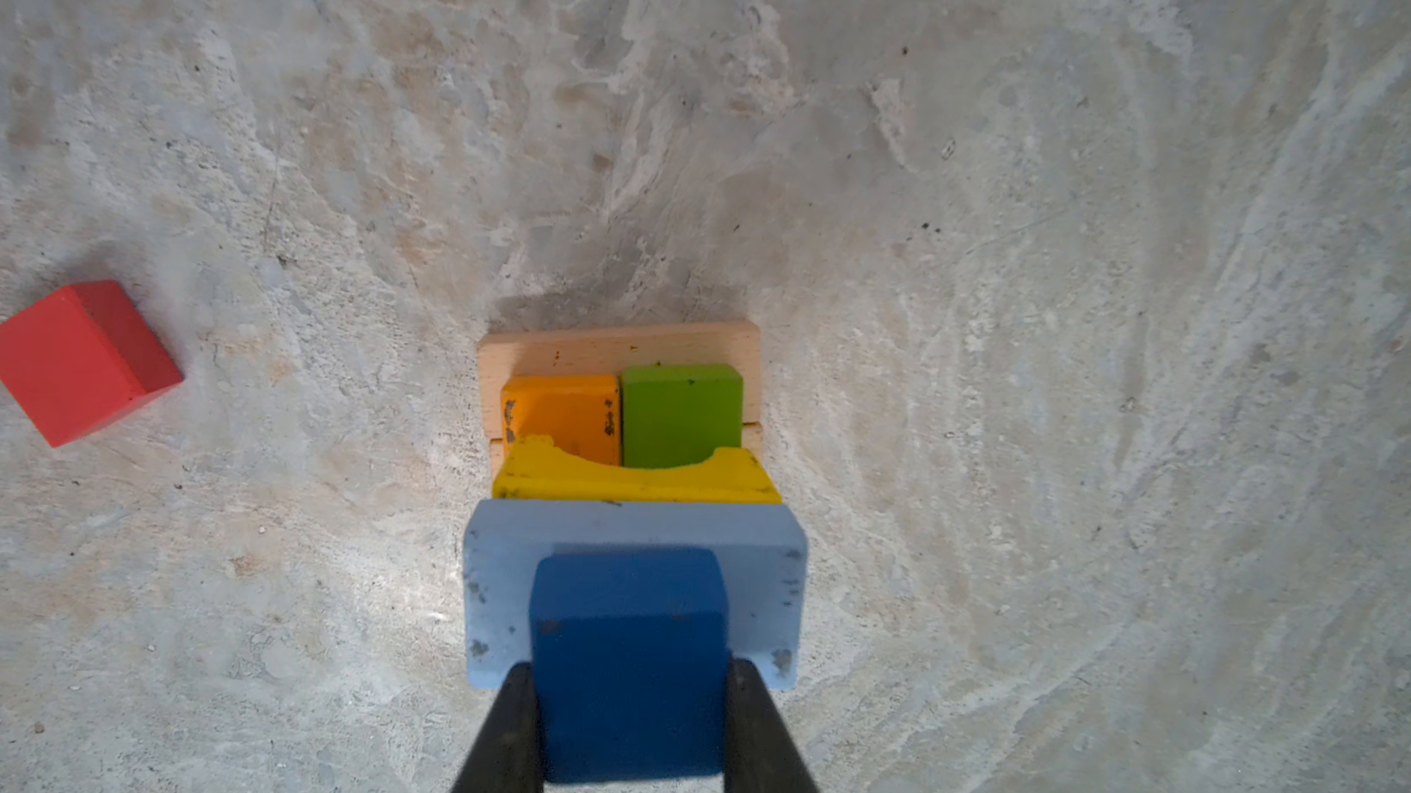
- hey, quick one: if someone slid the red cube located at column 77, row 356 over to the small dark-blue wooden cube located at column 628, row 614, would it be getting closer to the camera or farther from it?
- closer
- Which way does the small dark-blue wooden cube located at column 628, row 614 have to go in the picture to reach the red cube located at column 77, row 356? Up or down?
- up
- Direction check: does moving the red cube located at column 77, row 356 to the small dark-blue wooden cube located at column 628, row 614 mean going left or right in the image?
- right
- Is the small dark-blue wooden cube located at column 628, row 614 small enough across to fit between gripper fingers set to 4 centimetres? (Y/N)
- Y
